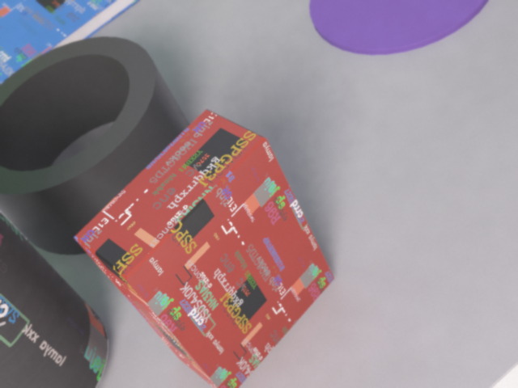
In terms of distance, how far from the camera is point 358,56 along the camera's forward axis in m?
0.405

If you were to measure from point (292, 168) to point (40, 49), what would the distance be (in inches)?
8.19

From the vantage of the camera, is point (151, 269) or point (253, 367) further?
point (253, 367)

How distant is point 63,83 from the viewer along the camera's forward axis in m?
0.416

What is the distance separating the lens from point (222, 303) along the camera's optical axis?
0.918 feet

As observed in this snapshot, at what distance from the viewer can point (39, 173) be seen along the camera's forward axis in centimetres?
35.4

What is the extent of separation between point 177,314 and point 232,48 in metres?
0.216

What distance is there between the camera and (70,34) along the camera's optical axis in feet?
1.616

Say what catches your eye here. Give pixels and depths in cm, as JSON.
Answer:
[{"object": "box", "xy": [212, 249], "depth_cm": 26.5}]

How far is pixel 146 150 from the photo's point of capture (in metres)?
0.362

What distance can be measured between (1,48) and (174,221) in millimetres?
310

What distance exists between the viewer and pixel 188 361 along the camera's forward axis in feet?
0.992

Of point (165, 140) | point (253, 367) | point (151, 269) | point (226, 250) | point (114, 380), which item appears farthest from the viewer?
point (165, 140)

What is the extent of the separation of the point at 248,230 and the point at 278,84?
15.5 centimetres

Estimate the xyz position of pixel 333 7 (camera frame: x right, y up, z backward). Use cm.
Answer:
(4.0, 10.1, -43.1)

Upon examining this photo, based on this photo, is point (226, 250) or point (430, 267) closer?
point (226, 250)

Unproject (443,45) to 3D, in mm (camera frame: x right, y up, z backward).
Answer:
(90, 73, -389)

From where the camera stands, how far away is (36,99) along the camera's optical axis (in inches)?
16.29
